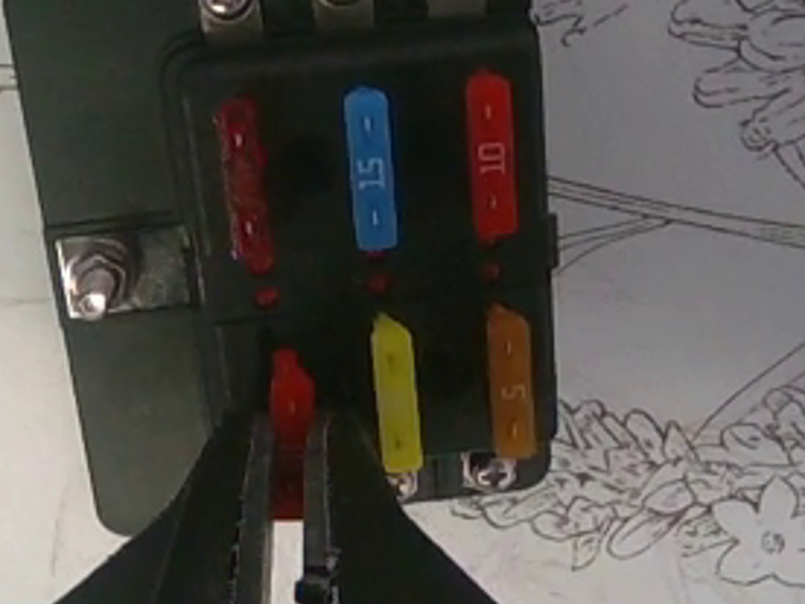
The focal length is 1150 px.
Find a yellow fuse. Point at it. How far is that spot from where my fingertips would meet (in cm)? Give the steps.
Where the fingertips would meet: pixel (257, 443), depth: about 14.9 cm
Yellow fuse: pixel (392, 348), depth: about 14.6 cm
Ahead = object depth - fingertip depth = 14.6 - 14.9 = -0.3 cm
Right of the fingertips: about 1.7 cm
Down from the fingertips: about -1.2 cm
Total distance = sqrt(ahead^2 + right^2 + down^2) = sqrt((-0.3)^2 + 1.7^2 + (-1.2)^2) = 2.1 cm
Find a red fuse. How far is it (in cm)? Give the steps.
Position in the image: (488, 91)
Opposite edges: (488, 71), (495, 240)
Apparent span = sqrt((495 - 488)^2 + (240 - 71)^2) = 169 px
Actual span: about 2.1 cm
Depth = focal length * actual span / apparent span = 1150 * 2.1 / 169 = 14.3 cm
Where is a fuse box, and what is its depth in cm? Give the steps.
Position in the image: (287, 129)
Opposite edges: (49, 254), (547, 195)
Apparent span = sqrt((547 - 49)^2 + (254 - 195)^2) = 501 px
Actual span: about 6.8 cm
Depth = focal length * actual span / apparent span = 1150 * 6.8 / 501 = 15.6 cm
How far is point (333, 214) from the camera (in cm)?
14.6
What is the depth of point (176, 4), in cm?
15.0
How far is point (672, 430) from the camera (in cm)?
18.1
